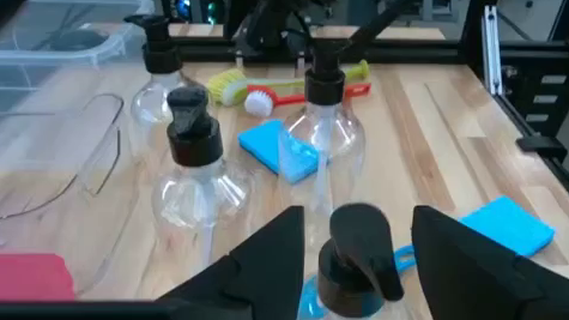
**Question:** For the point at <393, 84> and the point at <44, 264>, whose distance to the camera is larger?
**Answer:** the point at <393, 84>

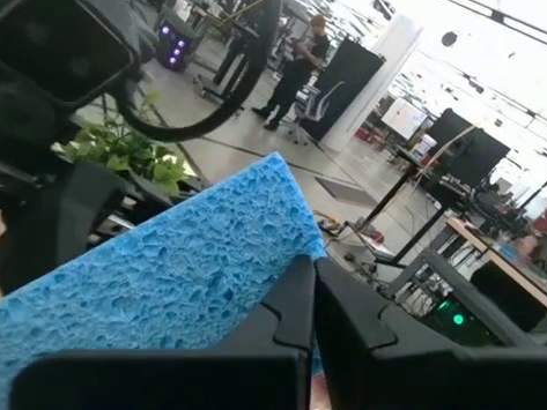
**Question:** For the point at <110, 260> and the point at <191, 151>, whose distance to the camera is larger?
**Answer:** the point at <191, 151>

